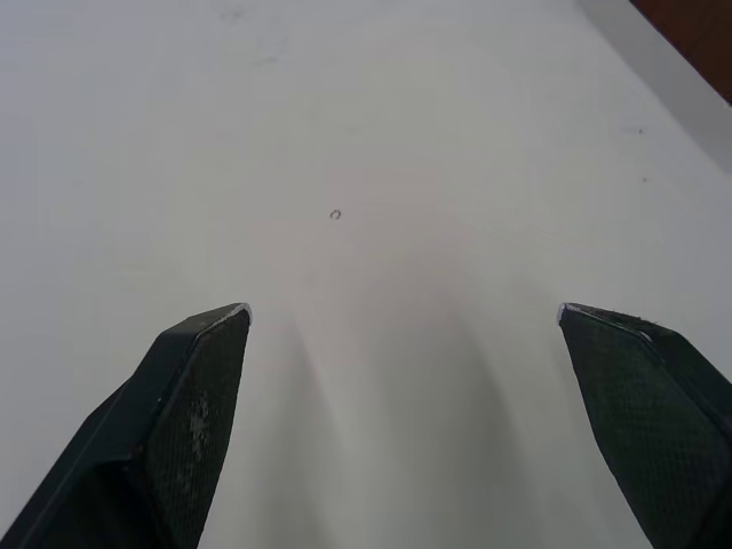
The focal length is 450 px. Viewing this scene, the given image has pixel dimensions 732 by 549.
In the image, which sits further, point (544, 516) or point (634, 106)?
point (634, 106)

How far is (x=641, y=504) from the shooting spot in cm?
7.2

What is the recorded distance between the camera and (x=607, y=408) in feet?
0.266

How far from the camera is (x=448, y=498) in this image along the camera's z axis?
0.364 feet

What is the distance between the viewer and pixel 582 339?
3.47 inches

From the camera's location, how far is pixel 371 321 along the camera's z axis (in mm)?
133

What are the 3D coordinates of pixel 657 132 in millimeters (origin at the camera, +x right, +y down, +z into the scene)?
(103, -50, 157)

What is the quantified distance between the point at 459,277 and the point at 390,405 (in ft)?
0.141

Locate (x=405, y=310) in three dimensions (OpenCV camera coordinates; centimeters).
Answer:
(1.2, 1.1, 13.3)

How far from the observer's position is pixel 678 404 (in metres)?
0.062

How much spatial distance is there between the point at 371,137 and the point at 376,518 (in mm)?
120

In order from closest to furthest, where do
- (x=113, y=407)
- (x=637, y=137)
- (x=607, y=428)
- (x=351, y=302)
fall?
(x=113, y=407) < (x=607, y=428) < (x=351, y=302) < (x=637, y=137)

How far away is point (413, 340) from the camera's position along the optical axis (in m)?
0.130

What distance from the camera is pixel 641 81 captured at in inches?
6.60

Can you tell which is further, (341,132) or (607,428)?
(341,132)

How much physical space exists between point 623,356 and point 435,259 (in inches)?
2.77

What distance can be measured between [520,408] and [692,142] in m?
0.115

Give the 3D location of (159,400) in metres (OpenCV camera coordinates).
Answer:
(-0.028, 0.017, 0.061)

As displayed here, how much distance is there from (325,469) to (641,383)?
7.8 cm

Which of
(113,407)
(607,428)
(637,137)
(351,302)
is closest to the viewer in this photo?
(113,407)

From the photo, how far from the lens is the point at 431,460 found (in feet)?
0.380

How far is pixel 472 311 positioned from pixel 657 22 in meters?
0.142

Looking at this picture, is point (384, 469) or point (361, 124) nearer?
point (384, 469)
